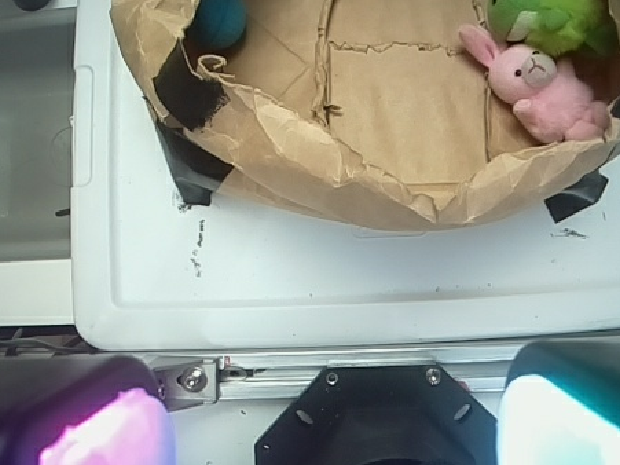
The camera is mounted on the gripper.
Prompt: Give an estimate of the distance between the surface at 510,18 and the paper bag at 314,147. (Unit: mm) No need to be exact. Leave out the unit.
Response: 167

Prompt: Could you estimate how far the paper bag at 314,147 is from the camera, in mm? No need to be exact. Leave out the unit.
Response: 168

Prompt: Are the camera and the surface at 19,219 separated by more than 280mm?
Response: Yes

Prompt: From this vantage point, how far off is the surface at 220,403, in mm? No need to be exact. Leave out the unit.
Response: 286

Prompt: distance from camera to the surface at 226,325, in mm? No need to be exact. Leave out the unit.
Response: 289

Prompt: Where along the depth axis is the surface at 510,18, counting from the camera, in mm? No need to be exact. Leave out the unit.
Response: 249

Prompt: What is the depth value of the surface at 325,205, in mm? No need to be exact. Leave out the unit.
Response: 183

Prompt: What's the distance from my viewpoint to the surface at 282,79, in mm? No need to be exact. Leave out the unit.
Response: 296

